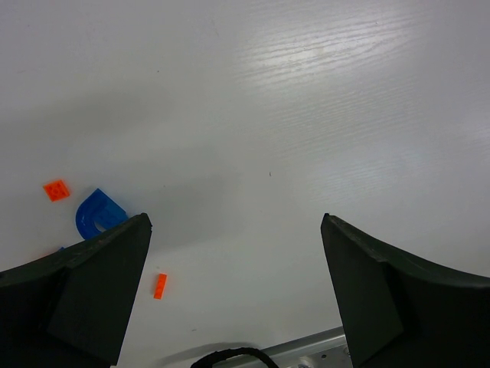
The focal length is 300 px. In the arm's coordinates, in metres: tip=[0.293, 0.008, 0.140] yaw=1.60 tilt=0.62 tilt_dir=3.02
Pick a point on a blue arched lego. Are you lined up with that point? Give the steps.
Blue arched lego: at (99, 210)
Spot straight below the gripper: (224, 168)
Error right in the image ≈ -0.112 m
Error up in the image ≈ -0.031 m
Image right, in the arm's axes = (cos(yaw), sin(yaw)) = (cos(1.60), sin(1.60)) = (-0.029, 1.000)
Image up, in the arm's axes = (-sin(yaw), cos(yaw)) = (-1.000, -0.029)
Move = error right * image right + error up * image up = -0.112 * (-0.029, 1.000) + (-0.031) * (-1.000, -0.029) = (0.034, -0.111) m
New position = tip + move = (0.293, 0.008) + (0.034, -0.111) = (0.327, -0.103) m
Distance to move = sqrt(0.034^2 + (-0.111)^2) = 0.116 m
Lined up (within 0.02 m)? 0.116 >= 0.02, so no
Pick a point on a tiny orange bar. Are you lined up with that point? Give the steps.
Tiny orange bar: at (162, 277)
Spot straight below the gripper: (224, 168)
Error right in the image ≈ -0.066 m
Error up in the image ≈ -0.110 m
Image right, in the arm's axes = (cos(yaw), sin(yaw)) = (cos(1.60), sin(1.60)) = (-0.029, 1.000)
Image up, in the arm's axes = (-sin(yaw), cos(yaw)) = (-1.000, -0.029)
Move = error right * image right + error up * image up = -0.066 * (-0.029, 1.000) + (-0.110) * (-1.000, -0.029) = (0.112, -0.063) m
New position = tip + move = (0.293, 0.008) + (0.112, -0.063) = (0.405, -0.055) m
Distance to move = sqrt(0.112^2 + (-0.063)^2) = 0.129 m
Lined up (within 0.02 m)? 0.129 >= 0.02, so no
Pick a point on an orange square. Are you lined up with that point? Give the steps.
Orange square: at (57, 191)
Spot straight below the gripper: (224, 168)
Error right in the image ≈ -0.149 m
Error up in the image ≈ -0.015 m
Image right, in the arm's axes = (cos(yaw), sin(yaw)) = (cos(1.60), sin(1.60)) = (-0.029, 1.000)
Image up, in the arm's axes = (-sin(yaw), cos(yaw)) = (-1.000, -0.029)
Move = error right * image right + error up * image up = -0.149 * (-0.029, 1.000) + (-0.015) * (-1.000, -0.029) = (0.019, -0.149) m
New position = tip + move = (0.293, 0.008) + (0.019, -0.149) = (0.312, -0.141) m
Distance to move = sqrt(0.019^2 + (-0.149)^2) = 0.150 m
Lined up (within 0.02 m)? 0.150 >= 0.02, so no
